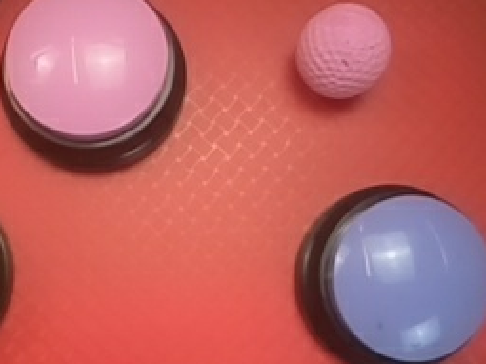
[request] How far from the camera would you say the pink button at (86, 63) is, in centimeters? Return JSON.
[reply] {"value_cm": 28.5}
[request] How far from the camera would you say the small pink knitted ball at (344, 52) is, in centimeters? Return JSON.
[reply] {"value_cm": 29.8}
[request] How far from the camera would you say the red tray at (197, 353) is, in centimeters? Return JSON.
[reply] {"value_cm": 31.0}
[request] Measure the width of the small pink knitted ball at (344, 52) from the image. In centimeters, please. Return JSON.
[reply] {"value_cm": 4.5}
